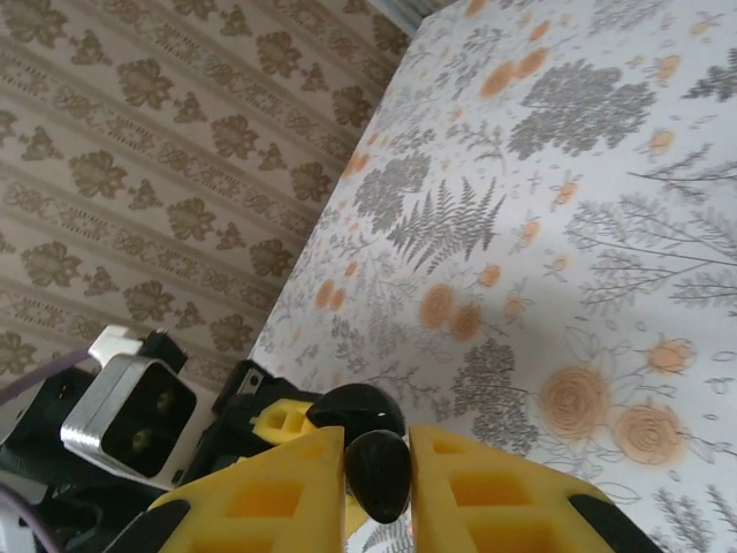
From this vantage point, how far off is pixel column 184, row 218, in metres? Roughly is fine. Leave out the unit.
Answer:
0.68
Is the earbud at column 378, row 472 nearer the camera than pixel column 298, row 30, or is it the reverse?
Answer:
earbud at column 378, row 472
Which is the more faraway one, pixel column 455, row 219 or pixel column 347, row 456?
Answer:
pixel column 455, row 219
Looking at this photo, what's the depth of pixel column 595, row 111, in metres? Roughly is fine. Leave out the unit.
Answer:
0.32
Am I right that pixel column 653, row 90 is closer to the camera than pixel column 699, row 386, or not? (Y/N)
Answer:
N
